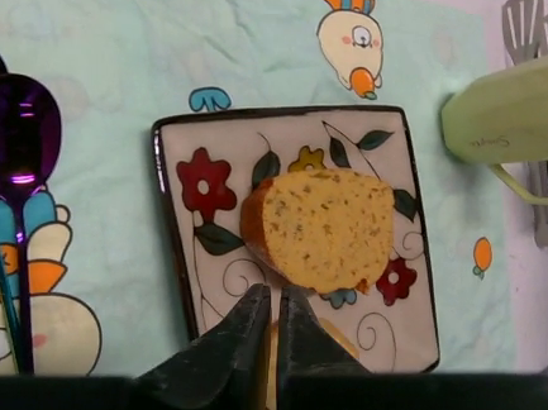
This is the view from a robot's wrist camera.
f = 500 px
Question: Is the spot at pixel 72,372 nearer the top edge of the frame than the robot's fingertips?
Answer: No.

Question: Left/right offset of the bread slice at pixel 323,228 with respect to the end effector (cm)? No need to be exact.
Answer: Right: 2 centimetres.

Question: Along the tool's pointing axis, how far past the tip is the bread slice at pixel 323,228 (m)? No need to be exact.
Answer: Roughly 0.12 metres.

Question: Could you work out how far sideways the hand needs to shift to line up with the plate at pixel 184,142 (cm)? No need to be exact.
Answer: Left: 5 centimetres.

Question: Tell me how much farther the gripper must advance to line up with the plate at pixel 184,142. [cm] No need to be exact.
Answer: Roughly 13 centimetres.

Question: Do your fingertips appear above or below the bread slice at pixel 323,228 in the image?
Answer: Below.

